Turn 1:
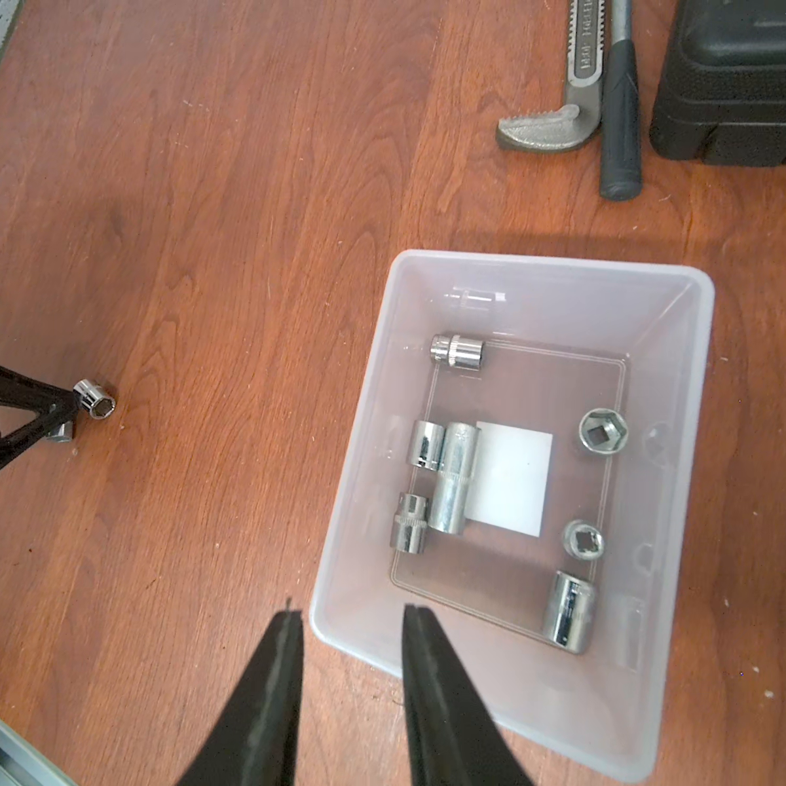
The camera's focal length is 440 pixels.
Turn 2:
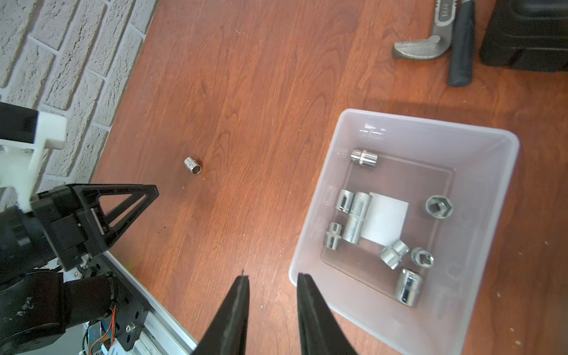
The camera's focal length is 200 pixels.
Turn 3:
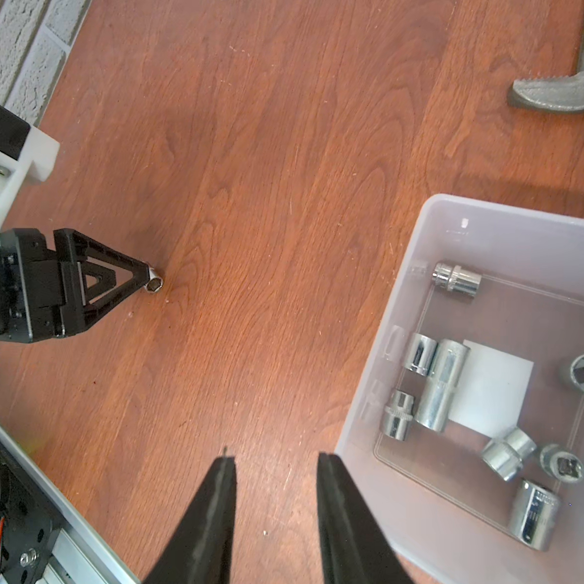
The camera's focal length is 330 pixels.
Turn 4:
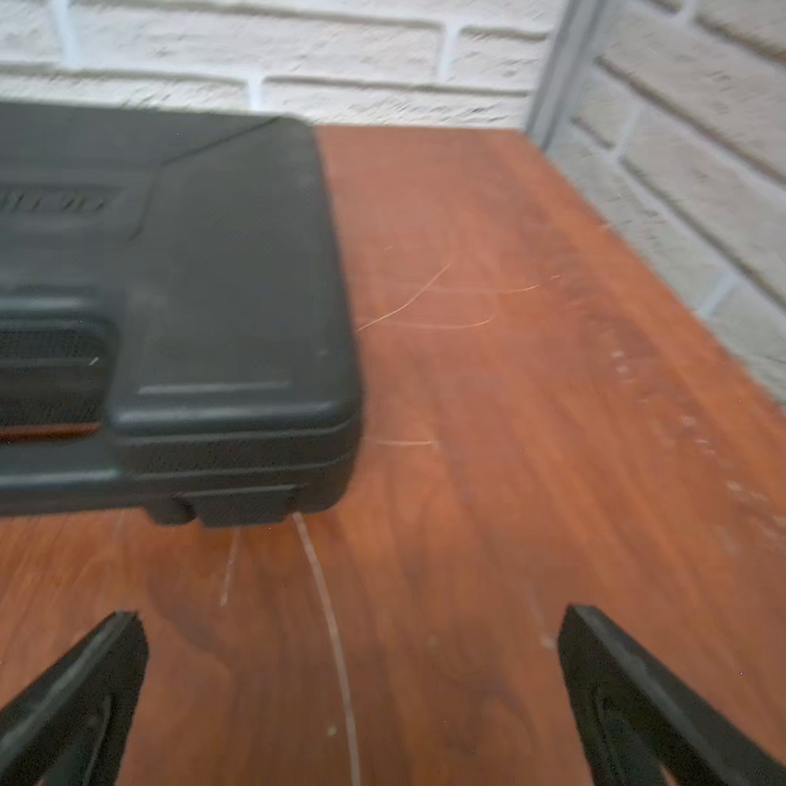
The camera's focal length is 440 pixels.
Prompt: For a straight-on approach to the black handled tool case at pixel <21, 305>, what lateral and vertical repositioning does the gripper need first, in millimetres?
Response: left 101 millimeters, up 49 millimeters

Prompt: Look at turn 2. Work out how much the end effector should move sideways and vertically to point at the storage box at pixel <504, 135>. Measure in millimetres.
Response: right 143 millimeters, up 53 millimeters

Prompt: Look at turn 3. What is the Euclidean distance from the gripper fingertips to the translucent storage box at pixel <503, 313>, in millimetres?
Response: around 172 millimeters

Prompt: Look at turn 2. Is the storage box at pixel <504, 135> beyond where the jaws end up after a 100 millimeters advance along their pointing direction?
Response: nope

